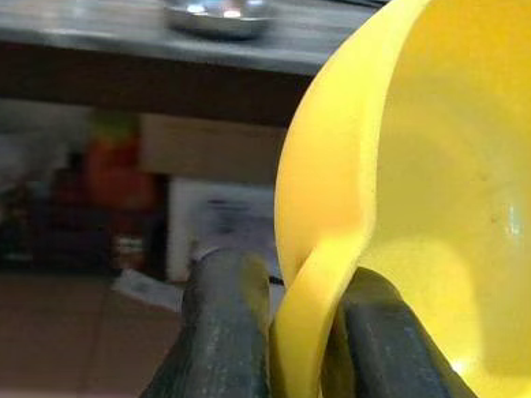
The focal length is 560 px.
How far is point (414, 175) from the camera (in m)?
0.164
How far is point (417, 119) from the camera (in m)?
0.159
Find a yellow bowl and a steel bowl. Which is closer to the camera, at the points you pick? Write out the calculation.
Yellow bowl: pixel (486, 151), depth ≈ 16.9 cm
Steel bowl: pixel (225, 18), depth ≈ 65.5 cm
Compare the depths: 16.9 < 65.5
Closer to the camera: yellow bowl
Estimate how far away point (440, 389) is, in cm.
6.3
